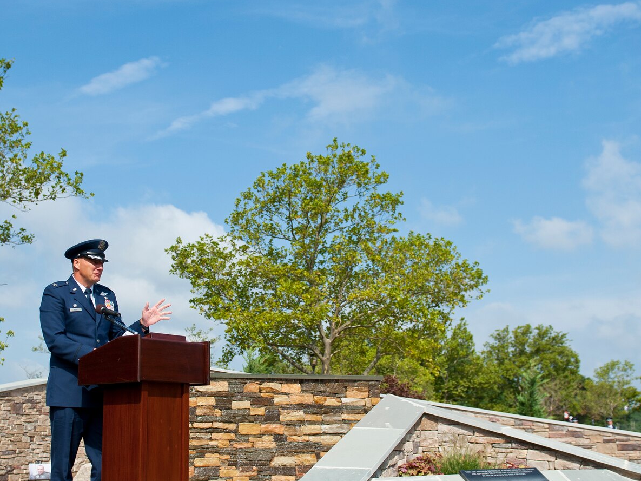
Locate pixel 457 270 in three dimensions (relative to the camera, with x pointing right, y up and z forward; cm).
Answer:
(506, -111, 2686)

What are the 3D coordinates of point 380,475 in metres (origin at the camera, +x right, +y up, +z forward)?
(0.53, -2.11, 6.54)

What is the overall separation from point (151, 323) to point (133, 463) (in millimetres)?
871

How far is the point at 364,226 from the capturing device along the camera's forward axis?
2677cm

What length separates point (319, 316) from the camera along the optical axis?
24.0 metres

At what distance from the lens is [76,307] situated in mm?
4910

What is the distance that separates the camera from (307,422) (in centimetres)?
896

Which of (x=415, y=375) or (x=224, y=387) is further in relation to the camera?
(x=415, y=375)

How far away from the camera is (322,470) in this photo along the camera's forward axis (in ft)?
19.5

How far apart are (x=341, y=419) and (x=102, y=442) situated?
4.82 metres

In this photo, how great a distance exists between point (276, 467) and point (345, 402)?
1.17 m

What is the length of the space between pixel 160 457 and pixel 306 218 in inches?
877

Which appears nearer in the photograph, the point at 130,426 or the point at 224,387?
the point at 130,426

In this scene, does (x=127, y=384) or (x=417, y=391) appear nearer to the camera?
(x=127, y=384)

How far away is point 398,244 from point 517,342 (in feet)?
119

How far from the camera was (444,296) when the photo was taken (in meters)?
26.4

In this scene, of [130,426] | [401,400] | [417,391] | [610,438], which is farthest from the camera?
[417,391]

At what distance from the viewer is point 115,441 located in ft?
14.4

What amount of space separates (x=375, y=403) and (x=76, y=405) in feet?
17.3

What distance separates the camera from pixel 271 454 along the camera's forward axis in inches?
348

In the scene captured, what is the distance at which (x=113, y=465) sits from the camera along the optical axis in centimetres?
436

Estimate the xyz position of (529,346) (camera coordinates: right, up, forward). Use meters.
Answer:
(16.81, -8.51, 59.20)

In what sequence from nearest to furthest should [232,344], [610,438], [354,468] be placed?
[354,468] < [610,438] < [232,344]
